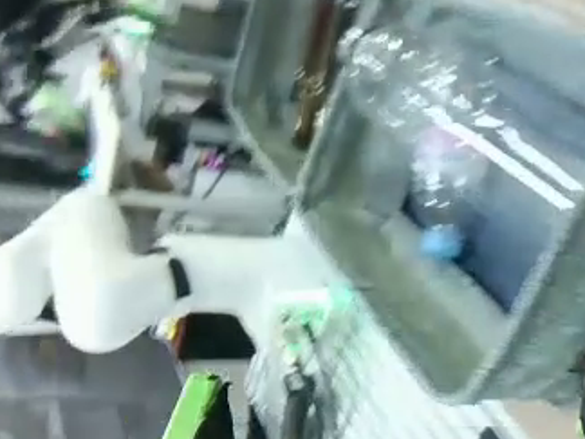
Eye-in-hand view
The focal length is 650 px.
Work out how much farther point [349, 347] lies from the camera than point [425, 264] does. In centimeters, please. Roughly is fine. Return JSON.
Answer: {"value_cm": 40}
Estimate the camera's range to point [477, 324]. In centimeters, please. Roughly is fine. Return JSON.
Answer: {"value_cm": 45}
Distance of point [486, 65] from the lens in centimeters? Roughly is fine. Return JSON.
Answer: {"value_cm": 50}
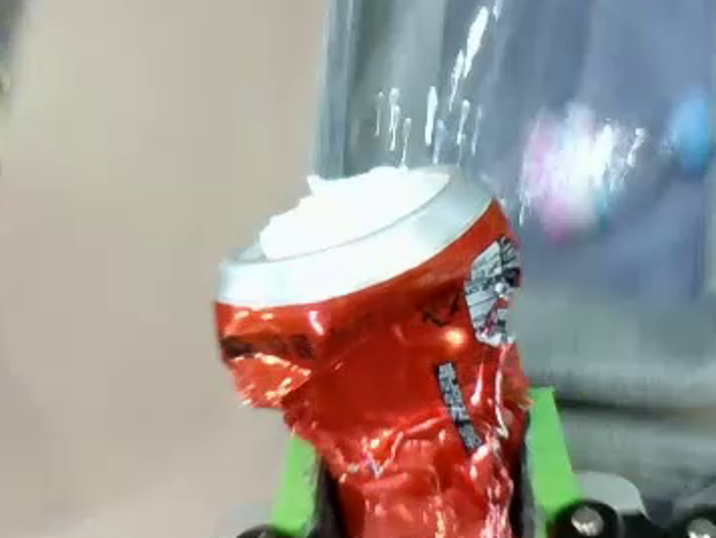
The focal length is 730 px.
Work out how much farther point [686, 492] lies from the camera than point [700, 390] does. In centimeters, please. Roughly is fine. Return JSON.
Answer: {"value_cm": 7}
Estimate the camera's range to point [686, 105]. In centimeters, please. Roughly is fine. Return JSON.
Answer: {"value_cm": 35}
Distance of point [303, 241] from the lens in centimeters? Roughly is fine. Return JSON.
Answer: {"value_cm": 13}
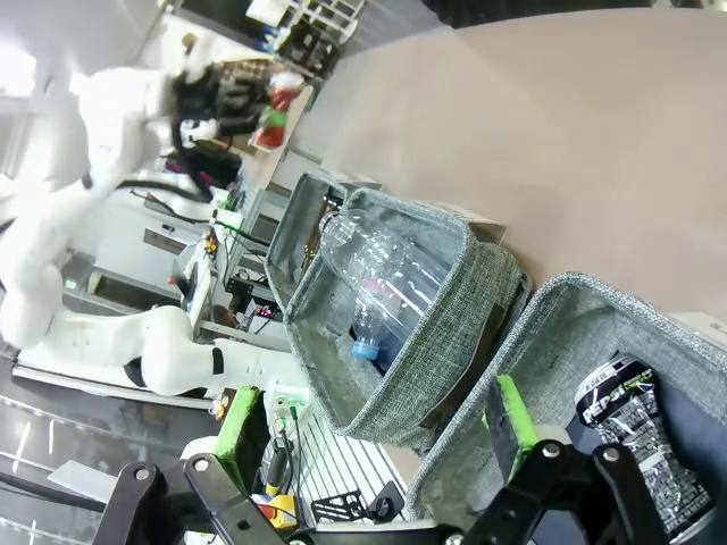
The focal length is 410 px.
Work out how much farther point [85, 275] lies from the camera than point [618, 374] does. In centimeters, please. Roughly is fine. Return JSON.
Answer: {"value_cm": 399}
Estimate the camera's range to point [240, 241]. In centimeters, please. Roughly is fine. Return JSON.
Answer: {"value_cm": 216}
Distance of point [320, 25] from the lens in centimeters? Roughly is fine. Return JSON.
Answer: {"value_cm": 412}
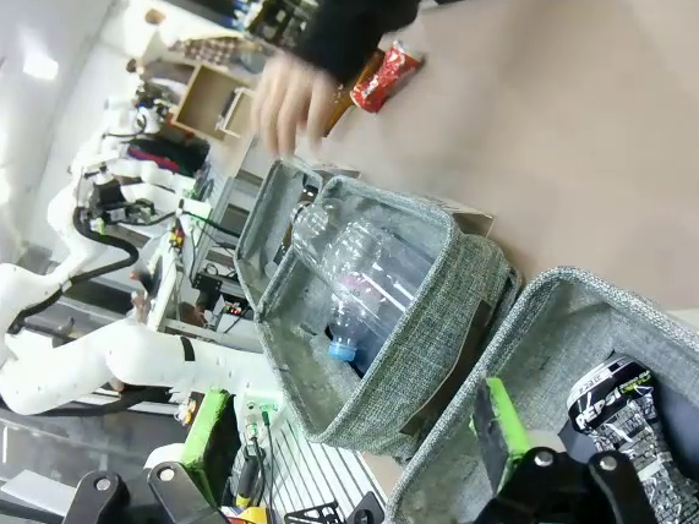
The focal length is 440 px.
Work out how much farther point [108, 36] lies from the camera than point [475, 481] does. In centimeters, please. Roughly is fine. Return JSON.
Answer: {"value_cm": 361}
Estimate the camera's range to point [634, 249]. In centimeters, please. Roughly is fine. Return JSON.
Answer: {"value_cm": 29}
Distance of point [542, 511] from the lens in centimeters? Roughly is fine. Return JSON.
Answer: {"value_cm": 9}
